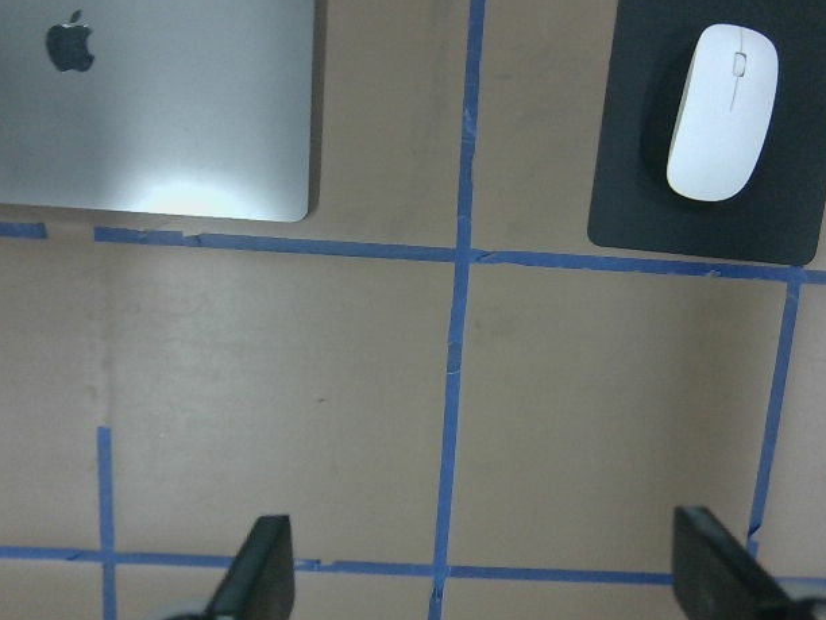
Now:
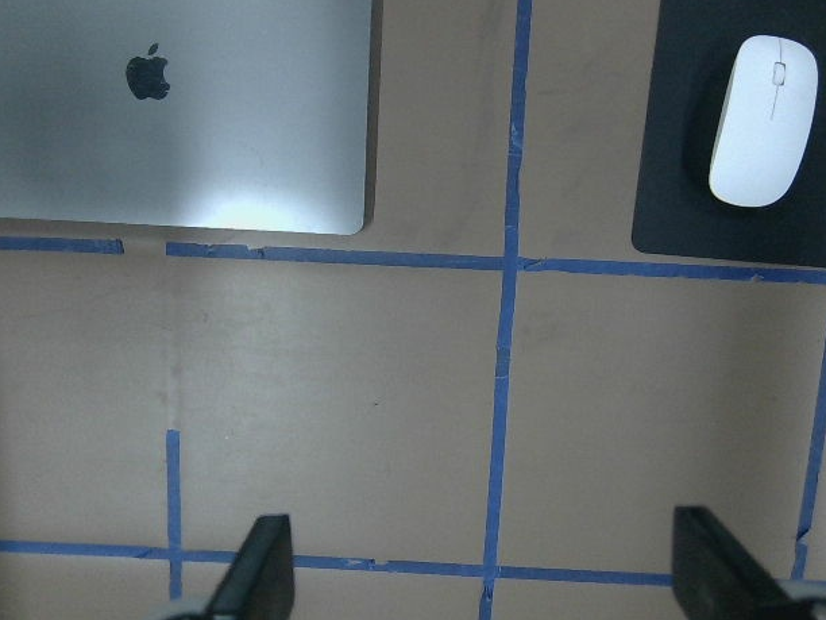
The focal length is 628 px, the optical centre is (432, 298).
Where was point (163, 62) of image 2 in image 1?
[87, 32]
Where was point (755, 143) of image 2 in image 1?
[714, 135]
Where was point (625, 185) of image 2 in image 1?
[582, 176]
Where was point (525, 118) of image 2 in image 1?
[479, 102]
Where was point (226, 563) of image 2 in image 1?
[162, 565]
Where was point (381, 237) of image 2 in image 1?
[326, 225]
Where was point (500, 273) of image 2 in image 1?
[452, 265]
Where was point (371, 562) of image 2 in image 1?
[317, 563]
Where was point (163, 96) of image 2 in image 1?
[87, 68]
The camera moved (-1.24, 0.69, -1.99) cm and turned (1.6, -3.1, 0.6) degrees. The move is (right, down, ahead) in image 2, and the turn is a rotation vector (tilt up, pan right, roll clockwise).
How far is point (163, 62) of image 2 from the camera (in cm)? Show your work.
Match in image 1: (87, 32)
Lens distortion: small
Corrected for the turn = (87, 32) rotated by (-1.6, 3.1, -0.6) degrees = (131, 63)
Shift in x = 131 − 163 = -32 px
Pixels from centre = 131 − 432 = -301 px
Depth = (focal length × move right − pixels from centre × move ahead) ÷ shift = (628 × (-1.24) − (-301) × (-1.99)) ÷ (-32) = (-778.72 − 598.99) ÷ (-32) = -1377.71 ÷ (-32) = 43.1 cm
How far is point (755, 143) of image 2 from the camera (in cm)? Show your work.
Match in image 1: (714, 135)
Lens distortion: small
Corrected for the turn = (714, 135) rotated by (-1.6, 3.1, -0.6) degrees = (752, 146)
Shift in x = 752 − 755 = -3 px, too small to triangulate
Depth ≈ 41.6 cm
